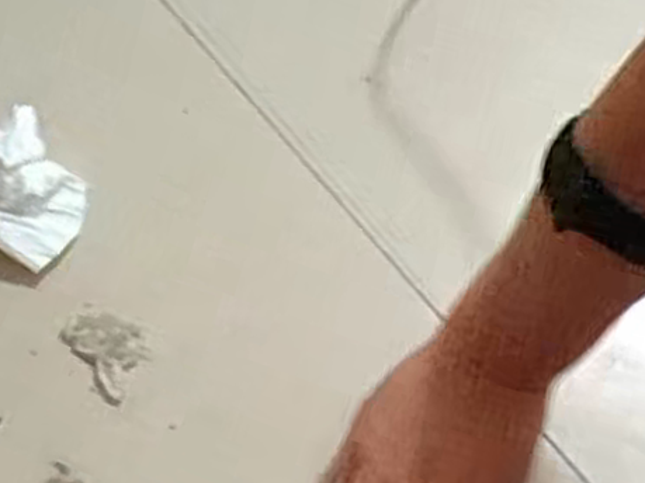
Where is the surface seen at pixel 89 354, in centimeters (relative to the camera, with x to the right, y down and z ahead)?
(-12.4, 6.0, 55.2)

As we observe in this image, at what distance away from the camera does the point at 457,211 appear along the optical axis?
2.025 ft

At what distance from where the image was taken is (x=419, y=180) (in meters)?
0.619

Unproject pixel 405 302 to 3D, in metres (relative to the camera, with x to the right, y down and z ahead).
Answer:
(0.047, 0.034, 0.584)

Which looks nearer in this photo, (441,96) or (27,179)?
(27,179)

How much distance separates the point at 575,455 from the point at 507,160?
0.188 meters

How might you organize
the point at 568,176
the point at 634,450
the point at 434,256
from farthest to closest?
the point at 434,256 → the point at 634,450 → the point at 568,176

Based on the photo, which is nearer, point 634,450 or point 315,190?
point 634,450

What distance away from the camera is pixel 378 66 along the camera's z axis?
0.638m

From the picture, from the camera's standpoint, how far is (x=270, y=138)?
0.611m

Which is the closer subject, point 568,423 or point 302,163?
point 568,423

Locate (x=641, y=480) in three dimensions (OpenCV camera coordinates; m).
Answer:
(0.161, 0.121, 0.523)

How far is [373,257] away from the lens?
1.939 ft

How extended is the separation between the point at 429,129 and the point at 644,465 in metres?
0.229

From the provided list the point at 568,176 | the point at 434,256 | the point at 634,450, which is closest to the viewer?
the point at 568,176

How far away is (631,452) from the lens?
0.528 m

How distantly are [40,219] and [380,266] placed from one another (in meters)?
0.192

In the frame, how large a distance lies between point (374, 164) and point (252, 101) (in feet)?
0.272

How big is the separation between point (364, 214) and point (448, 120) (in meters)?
0.083

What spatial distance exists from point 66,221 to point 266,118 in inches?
5.14

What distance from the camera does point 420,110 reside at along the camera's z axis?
62.6 cm

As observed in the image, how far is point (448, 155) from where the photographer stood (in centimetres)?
62.4

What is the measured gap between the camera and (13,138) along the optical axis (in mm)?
569
